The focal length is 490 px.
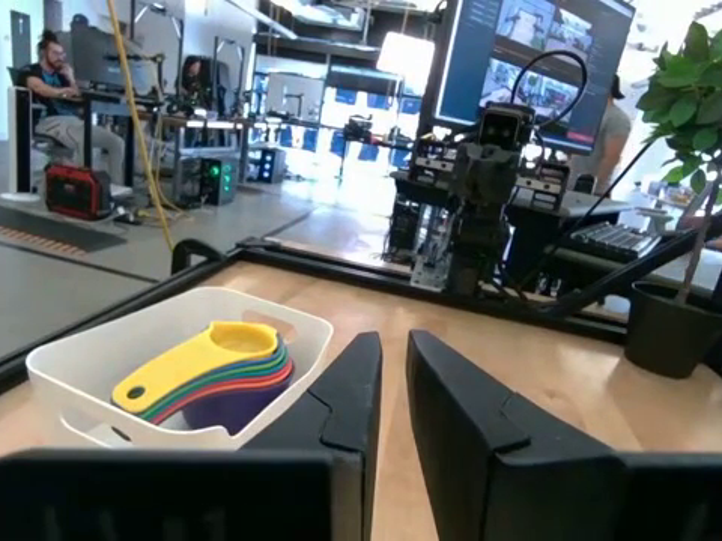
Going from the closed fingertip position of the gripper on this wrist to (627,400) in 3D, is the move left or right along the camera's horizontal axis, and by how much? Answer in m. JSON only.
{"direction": "right", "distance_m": 0.289}

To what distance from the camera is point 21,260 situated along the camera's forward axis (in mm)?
2740

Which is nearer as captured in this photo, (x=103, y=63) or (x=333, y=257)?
(x=333, y=257)

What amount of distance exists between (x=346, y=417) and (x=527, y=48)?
4.225ft

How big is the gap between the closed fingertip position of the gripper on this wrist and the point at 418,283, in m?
0.670

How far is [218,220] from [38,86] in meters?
1.763

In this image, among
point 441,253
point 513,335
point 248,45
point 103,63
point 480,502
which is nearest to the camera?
point 480,502

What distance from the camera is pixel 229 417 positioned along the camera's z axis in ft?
1.071

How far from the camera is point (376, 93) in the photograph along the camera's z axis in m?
4.958

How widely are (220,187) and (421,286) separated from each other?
4.466m

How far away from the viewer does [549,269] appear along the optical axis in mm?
1008

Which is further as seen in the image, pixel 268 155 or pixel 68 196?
pixel 268 155

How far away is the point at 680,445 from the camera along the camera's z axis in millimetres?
471

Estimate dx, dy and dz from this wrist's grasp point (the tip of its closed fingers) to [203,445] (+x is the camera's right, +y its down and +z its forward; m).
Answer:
(-0.094, 0.077, 0.157)

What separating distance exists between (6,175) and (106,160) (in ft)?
4.180

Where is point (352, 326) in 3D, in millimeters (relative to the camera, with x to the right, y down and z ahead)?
(-11, 70, 608)

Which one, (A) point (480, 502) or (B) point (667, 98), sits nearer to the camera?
(A) point (480, 502)

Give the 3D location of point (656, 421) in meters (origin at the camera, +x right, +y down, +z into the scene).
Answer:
(0.306, 0.157, 0.509)

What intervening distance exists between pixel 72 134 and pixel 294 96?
213.8 cm

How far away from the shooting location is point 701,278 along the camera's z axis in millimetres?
761

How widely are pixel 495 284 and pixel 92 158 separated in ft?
13.862

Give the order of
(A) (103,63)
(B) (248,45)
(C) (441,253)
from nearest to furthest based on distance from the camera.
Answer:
(C) (441,253) < (A) (103,63) < (B) (248,45)

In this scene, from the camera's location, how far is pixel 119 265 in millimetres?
2930

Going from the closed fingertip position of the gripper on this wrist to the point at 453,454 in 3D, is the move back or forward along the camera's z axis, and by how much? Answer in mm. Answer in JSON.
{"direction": "back", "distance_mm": 36}

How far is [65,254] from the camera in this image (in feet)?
9.635

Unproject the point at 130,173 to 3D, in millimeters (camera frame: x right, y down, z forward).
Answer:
(-2038, -854, 4217)

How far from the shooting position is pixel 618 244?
96.3cm
